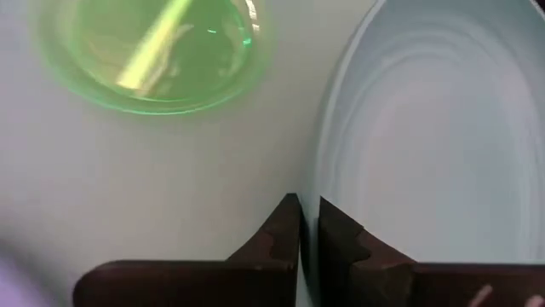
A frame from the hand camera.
Measure the surface at (52,258) to the surface at (212,182), straight line. Use centimetres. Reply in plain English.
Answer: A string stretched from the surface at (52,258) to the surface at (212,182) would measure 8.7 centimetres.
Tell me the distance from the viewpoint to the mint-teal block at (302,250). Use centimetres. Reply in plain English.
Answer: I can't answer that: there isn't a mint-teal block in the photo.
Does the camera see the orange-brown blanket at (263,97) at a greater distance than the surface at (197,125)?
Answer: This photo doesn't show any orange-brown blanket.
Can you tell how far the surface at (224,138) is from the camera (centimetres)? Reply in plain English.
Answer: The z-distance from the camera to the surface at (224,138) is 17.9 centimetres.
Where in the image can you see the white plate?
Answer: (426,153)
